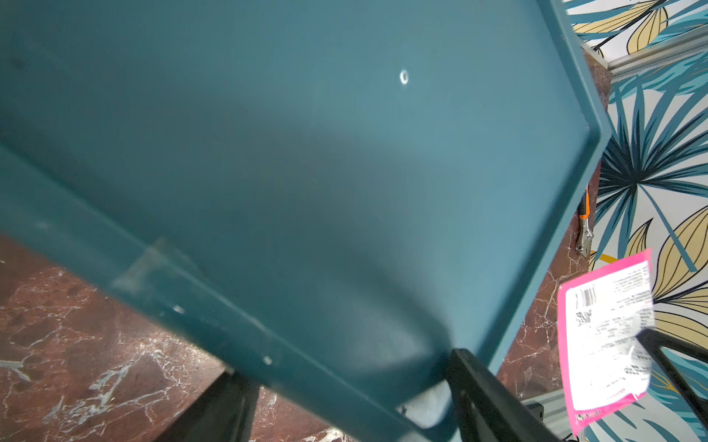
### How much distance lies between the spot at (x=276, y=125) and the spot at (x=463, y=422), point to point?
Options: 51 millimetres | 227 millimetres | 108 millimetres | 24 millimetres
108 millimetres

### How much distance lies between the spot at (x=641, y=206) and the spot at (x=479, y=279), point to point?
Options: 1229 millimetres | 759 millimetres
759 millimetres

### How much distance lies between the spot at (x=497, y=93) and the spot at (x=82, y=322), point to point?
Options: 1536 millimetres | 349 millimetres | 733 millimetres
349 millimetres

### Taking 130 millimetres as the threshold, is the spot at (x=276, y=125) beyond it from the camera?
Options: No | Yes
No

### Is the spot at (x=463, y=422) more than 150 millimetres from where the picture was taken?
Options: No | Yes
No

